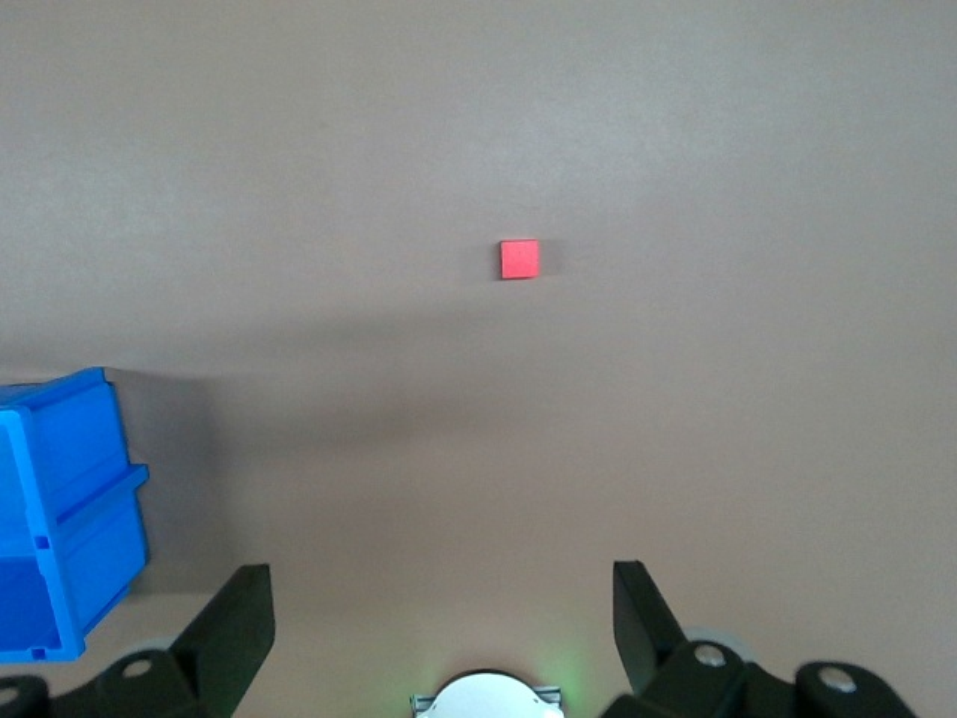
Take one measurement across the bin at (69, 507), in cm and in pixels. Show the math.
Actual span ≈ 27.3 cm
Edges: (74, 374), (74, 660)
Apparent span = 660 - 374 = 286 px
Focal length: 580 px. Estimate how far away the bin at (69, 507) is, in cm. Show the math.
Depth = focal length · actual span / apparent span = 580 · 27.3 / 286 = 55.4 cm
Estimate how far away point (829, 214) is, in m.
0.572
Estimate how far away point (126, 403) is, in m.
0.637
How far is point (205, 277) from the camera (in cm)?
60.1
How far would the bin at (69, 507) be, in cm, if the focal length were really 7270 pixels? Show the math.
Depth = focal length · actual span / apparent span = 7270 · 27.3 / 286 = 694.0 cm
